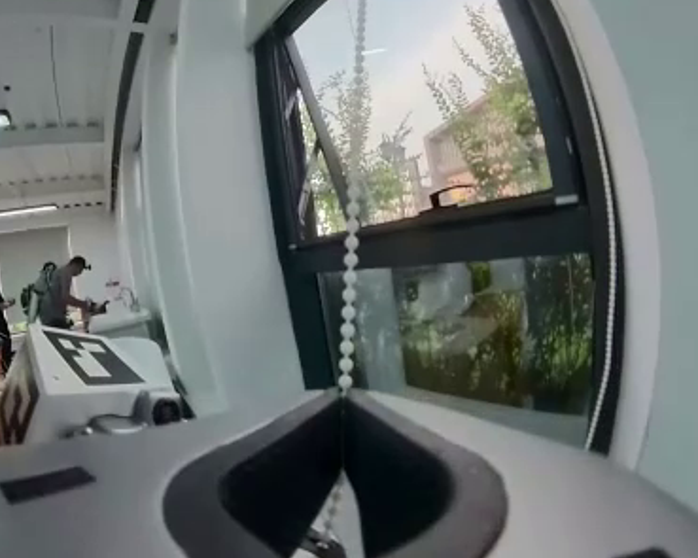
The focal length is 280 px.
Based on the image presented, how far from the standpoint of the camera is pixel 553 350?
0.559m

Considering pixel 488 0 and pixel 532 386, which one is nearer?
pixel 488 0

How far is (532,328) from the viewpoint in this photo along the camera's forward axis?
0.581 meters

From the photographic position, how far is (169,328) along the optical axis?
131.6 centimetres

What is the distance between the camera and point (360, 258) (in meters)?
0.657

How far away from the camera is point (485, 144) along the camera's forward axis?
56.5 cm

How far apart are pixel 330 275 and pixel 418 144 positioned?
18.52 inches

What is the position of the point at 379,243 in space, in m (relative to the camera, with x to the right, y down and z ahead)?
(0.065, -0.077, 0.607)

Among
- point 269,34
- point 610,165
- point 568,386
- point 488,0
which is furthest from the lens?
point 269,34

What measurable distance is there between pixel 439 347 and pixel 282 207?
1.950ft

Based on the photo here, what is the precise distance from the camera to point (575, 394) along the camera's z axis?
54.1 cm

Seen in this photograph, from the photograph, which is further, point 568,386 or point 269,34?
point 269,34

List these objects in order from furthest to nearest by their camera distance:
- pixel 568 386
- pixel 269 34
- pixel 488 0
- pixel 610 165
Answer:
pixel 269 34
pixel 568 386
pixel 488 0
pixel 610 165

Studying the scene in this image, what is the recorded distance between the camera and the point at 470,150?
592 mm

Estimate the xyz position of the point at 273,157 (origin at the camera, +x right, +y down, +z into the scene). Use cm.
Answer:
(-22.5, -35.4, 77.8)

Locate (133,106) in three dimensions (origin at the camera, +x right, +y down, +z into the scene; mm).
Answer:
(-1896, -1458, 1867)

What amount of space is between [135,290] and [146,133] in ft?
5.884

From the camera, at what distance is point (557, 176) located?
0.335m

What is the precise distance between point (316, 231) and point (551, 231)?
0.672 m

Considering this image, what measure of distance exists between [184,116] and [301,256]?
504mm

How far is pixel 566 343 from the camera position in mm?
534

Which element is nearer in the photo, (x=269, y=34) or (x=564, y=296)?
(x=564, y=296)
